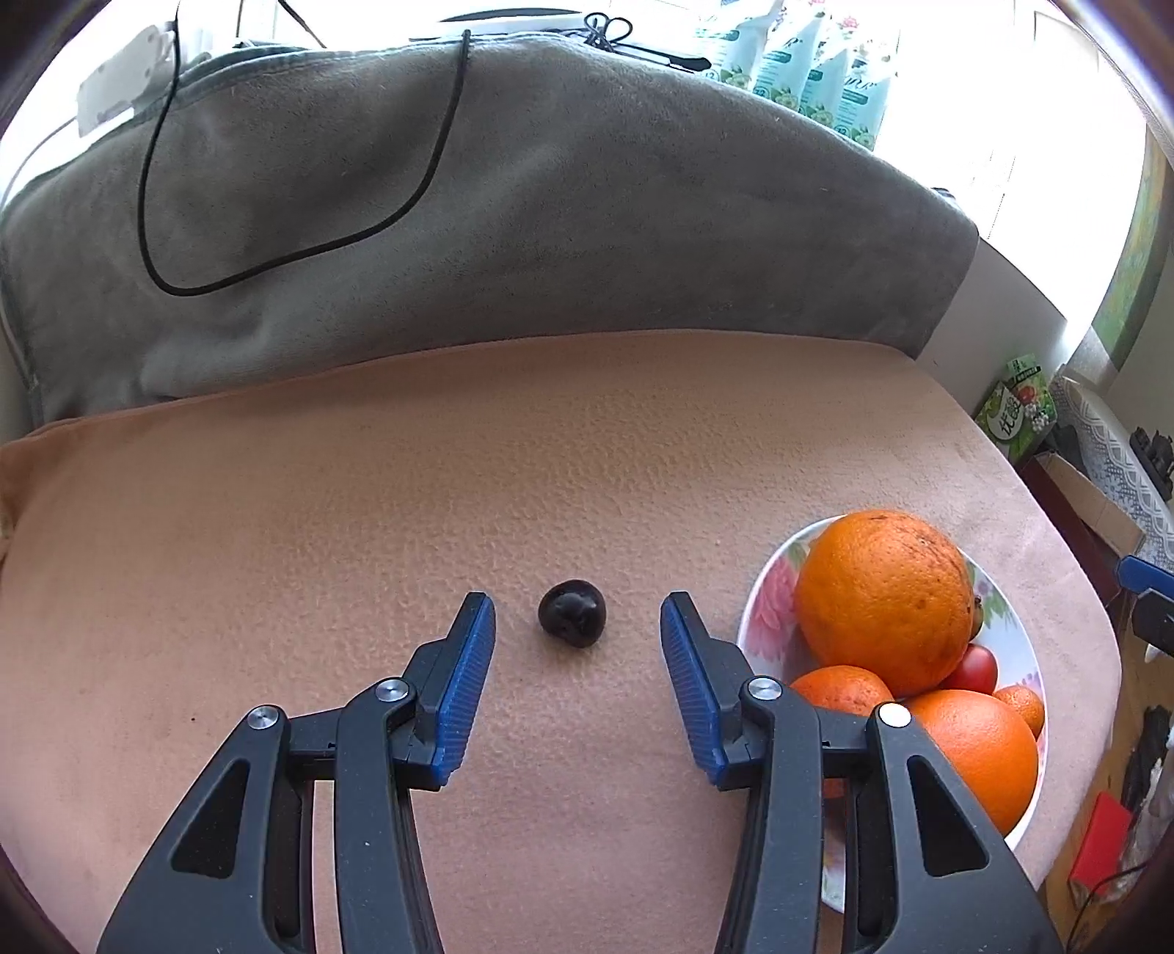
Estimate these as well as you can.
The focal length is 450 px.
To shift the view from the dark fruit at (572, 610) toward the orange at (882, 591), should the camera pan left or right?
right
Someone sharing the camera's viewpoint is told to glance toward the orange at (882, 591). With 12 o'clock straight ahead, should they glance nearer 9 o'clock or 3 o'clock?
3 o'clock
